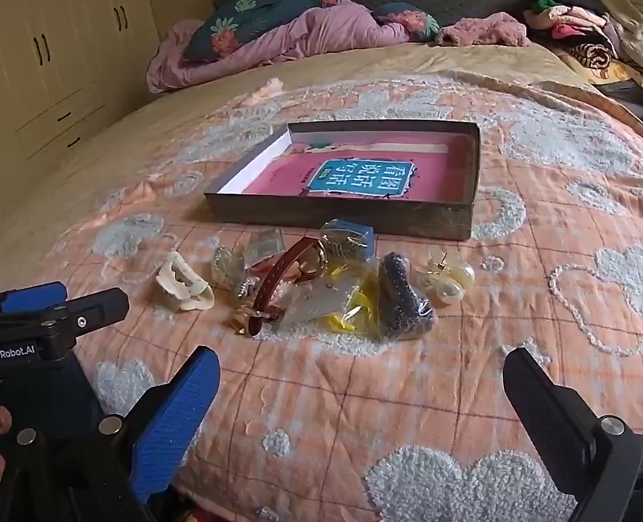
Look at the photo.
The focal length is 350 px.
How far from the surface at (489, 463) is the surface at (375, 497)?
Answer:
Roughly 7.6 centimetres
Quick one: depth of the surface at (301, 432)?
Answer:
Roughly 21.9 centimetres
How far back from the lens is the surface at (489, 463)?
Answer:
Roughly 17.3 centimetres
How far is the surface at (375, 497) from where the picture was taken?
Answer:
Roughly 18.6 centimetres
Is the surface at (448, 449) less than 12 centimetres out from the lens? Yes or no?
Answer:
No
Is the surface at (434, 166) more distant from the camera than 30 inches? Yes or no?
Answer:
No
